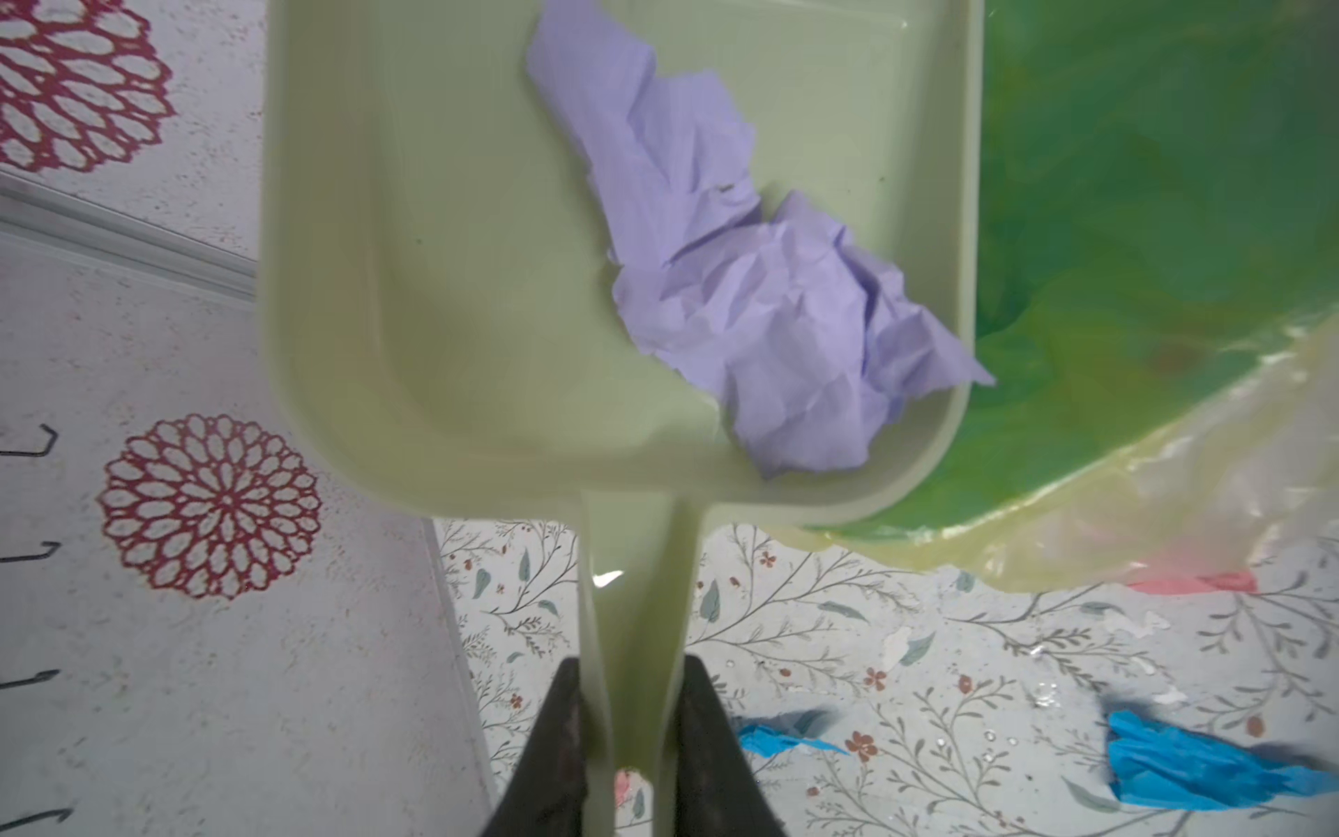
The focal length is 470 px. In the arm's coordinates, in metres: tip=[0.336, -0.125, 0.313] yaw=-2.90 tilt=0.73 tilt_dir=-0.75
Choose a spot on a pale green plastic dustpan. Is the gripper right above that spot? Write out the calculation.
Pale green plastic dustpan: pixel (453, 158)
Where the gripper would land: (797, 532)
Offset right in the image ≈ -0.030 m
Offset up in the image ≈ 0.104 m
Image right, in the arm's axes = (cos(yaw), sin(yaw)) = (cos(-2.90), sin(-2.90)) = (-0.971, -0.239)
Image up, in the arm's axes = (-sin(yaw), cos(yaw)) = (0.239, -0.971)
Move = offset right · image right + offset up · image up = -0.030 · (-0.971, -0.239) + 0.104 · (0.239, -0.971) = (0.054, -0.094) m
New position = tip + move = (0.336, -0.125) + (0.054, -0.094) = (0.390, -0.219) m
Distance to move = √(0.054² + (-0.094)²) = 0.108 m
Lined up (within 0.02 m)? 0.108 ≥ 0.02, so no
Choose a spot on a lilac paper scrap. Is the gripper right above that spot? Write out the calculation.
Lilac paper scrap: pixel (788, 323)
Where the gripper would land: (797, 532)
Offset right in the image ≈ 0.033 m
Offset up in the image ≈ 0.070 m
Image right, in the arm's axes = (cos(yaw), sin(yaw)) = (cos(-2.90), sin(-2.90)) = (-0.971, -0.239)
Image up, in the arm's axes = (-sin(yaw), cos(yaw)) = (0.239, -0.971)
Move = offset right · image right + offset up · image up = 0.033 · (-0.971, -0.239) + 0.070 · (0.239, -0.971) = (-0.015, -0.076) m
New position = tip + move = (0.336, -0.125) + (-0.015, -0.076) = (0.321, -0.201) m
Distance to move = √((-0.015)² + (-0.076)²) = 0.077 m
Lined up (within 0.02 m)? 0.077 ≥ 0.02, so no
